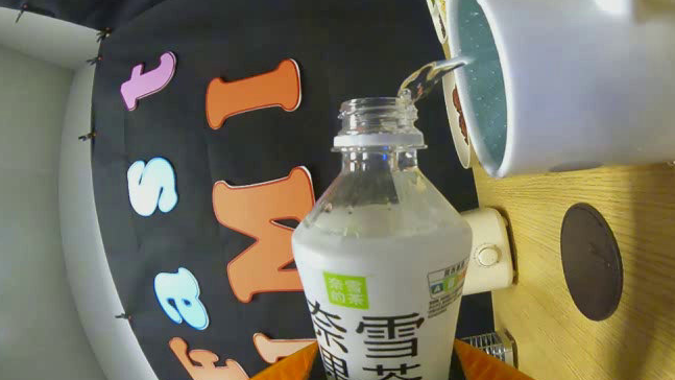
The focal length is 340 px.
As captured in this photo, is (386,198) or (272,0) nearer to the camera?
(386,198)

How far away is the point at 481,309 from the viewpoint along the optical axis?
0.663 metres

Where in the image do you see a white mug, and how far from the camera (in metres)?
(608, 81), 0.063 metres

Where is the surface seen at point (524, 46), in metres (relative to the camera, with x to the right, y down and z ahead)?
(0.044, -0.041, 0.067)

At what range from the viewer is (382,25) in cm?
71.1

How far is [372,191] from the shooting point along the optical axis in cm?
9.8

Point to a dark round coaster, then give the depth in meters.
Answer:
(591, 261), 0.182 meters

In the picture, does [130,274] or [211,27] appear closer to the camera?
[211,27]

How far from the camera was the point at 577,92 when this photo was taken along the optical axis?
67 millimetres

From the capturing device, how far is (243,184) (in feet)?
2.659

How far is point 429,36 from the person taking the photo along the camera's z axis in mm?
679

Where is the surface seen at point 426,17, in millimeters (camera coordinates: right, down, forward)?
(189, -463, 680)

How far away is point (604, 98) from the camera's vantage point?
0.066 metres

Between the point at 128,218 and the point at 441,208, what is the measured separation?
117.1 centimetres

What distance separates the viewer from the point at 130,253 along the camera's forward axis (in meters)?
1.008

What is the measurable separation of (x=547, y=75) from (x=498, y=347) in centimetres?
49.4

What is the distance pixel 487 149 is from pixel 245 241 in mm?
776

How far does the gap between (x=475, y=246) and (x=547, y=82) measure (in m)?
0.358

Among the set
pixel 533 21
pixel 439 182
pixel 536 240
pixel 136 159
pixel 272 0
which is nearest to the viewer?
pixel 533 21

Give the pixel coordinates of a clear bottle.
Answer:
(384, 291)
